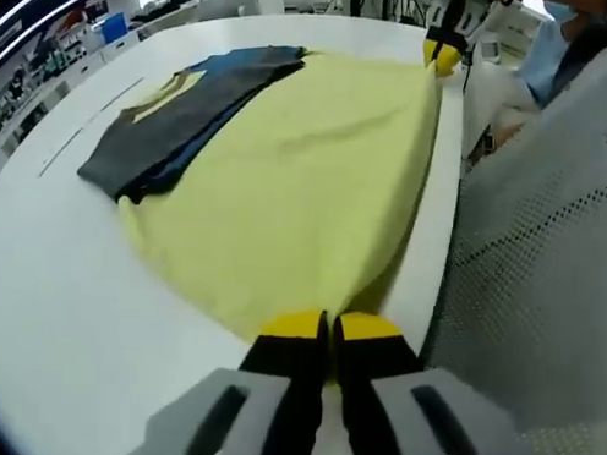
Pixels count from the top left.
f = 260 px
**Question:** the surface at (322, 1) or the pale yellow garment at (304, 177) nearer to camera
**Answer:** the pale yellow garment at (304, 177)

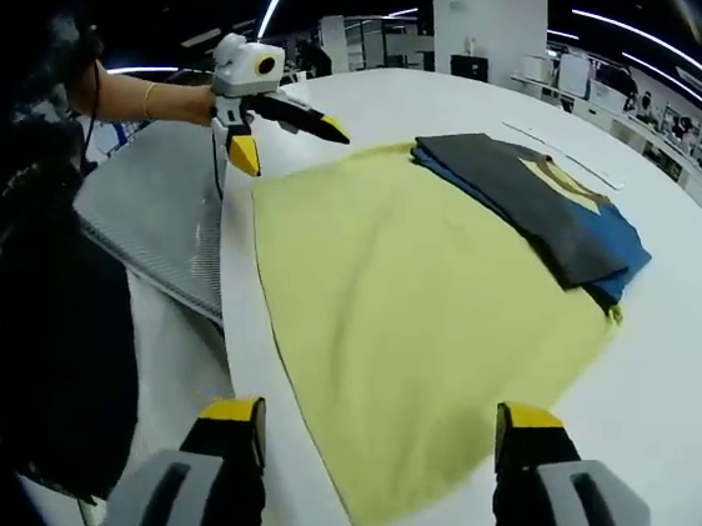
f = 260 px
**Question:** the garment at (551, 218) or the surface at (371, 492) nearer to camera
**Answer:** the surface at (371, 492)

